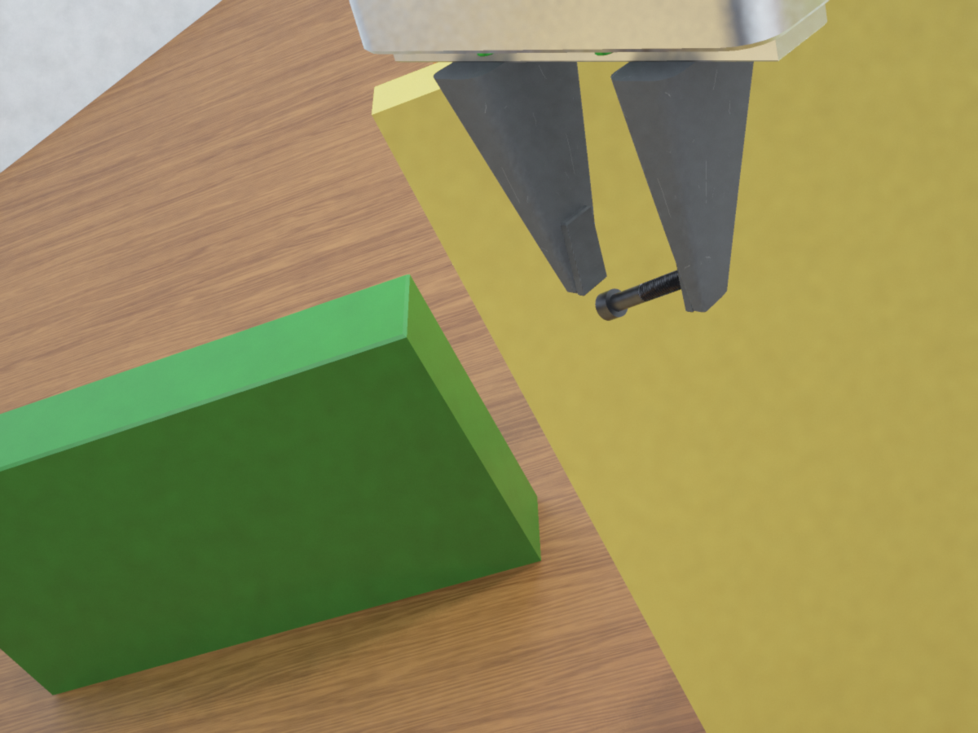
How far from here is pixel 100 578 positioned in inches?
74.52

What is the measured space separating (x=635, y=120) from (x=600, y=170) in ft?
0.665

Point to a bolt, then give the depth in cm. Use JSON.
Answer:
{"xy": [635, 296], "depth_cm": 32.3}

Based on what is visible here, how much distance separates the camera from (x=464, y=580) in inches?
75.17

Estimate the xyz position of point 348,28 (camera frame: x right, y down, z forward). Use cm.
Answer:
(-39.3, -94.3, 354.3)

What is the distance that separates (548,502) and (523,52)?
1712 millimetres

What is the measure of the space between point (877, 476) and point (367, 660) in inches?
55.12

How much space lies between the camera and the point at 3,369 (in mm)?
2940

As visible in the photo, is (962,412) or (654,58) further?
(962,412)

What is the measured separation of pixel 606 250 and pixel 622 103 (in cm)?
22.8

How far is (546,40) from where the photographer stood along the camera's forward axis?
0.272 meters

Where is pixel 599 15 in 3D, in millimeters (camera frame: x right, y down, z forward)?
(23, -72, 259)

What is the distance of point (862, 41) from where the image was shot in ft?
1.441

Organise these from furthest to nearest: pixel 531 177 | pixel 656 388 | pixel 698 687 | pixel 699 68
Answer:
pixel 698 687, pixel 656 388, pixel 531 177, pixel 699 68

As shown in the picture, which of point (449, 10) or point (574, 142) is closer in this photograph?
point (449, 10)

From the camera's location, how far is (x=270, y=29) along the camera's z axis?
3.763 meters

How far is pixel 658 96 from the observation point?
10.33 inches

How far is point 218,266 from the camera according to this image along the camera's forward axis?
9.472 ft
